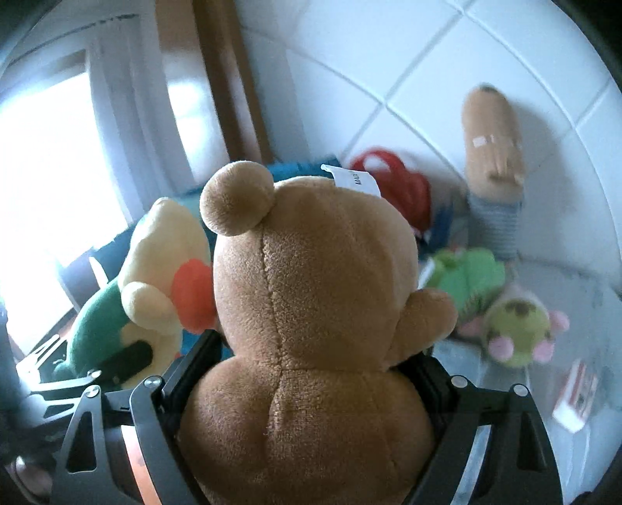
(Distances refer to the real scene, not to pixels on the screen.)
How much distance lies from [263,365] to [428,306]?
0.200 feet

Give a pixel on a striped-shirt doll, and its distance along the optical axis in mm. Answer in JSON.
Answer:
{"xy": [493, 143], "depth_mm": 331}

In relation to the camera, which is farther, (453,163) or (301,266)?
(453,163)

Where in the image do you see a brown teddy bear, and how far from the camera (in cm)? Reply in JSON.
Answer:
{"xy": [311, 310], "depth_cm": 7.2}

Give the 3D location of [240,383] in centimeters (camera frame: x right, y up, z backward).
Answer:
(-2.1, -3.7, -6.7)

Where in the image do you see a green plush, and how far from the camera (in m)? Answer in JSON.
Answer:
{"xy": [466, 279], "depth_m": 0.358}

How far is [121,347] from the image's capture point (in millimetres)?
116

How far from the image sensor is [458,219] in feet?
1.781

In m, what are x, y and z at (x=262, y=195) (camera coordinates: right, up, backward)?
(-0.014, 0.023, -0.074)

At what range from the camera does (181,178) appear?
4.255 ft

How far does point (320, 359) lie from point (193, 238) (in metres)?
0.130

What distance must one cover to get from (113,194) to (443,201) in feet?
5.328

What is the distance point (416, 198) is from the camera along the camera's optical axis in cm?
53.7

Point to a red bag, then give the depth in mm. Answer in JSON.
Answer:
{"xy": [400, 190], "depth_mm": 548}

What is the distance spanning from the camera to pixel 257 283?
0.249 feet

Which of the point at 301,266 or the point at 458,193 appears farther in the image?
the point at 458,193

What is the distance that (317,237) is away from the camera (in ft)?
0.245

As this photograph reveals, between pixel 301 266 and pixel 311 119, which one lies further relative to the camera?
pixel 311 119

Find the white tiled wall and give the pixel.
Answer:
(389, 58)

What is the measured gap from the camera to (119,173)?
1.001 m

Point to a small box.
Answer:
(575,396)

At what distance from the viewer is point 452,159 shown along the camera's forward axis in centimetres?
52.9

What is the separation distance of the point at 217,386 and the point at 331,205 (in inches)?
2.78
